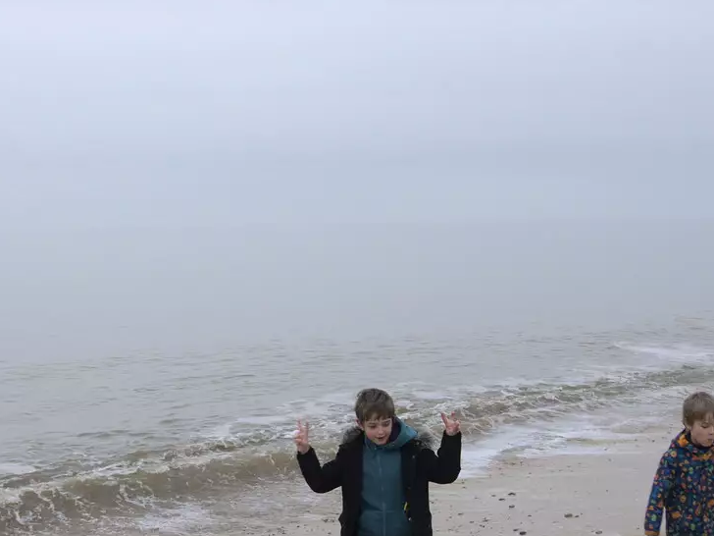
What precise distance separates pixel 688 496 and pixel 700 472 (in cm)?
16

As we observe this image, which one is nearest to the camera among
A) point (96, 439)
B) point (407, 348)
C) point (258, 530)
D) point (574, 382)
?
point (258, 530)

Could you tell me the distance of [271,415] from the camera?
64.7 feet

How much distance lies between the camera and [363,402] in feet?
20.3

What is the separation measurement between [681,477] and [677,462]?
3.6 inches

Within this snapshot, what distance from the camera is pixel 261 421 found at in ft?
62.5

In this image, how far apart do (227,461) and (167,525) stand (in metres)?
2.95

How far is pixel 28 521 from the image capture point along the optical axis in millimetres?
12406

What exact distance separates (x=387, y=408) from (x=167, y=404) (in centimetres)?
1600

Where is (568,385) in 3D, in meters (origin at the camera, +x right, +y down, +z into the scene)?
(4.62, 2.62, 22.86)

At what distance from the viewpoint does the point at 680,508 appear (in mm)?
6501

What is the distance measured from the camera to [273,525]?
39.6 ft

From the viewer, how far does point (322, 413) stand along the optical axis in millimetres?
20122

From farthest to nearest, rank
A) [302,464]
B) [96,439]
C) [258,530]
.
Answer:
[96,439]
[258,530]
[302,464]

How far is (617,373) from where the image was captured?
24.7 m

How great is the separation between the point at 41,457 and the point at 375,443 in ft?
38.0

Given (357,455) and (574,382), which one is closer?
(357,455)

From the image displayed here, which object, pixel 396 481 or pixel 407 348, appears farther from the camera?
pixel 407 348

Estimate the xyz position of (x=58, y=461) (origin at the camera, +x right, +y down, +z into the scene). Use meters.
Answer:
(-4.84, 3.15, 15.95)

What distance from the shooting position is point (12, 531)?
474 inches

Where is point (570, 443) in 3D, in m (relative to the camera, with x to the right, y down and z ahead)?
(3.38, 2.82, 16.53)

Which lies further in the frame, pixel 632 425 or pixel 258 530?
pixel 632 425

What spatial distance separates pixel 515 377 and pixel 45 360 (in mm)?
13677
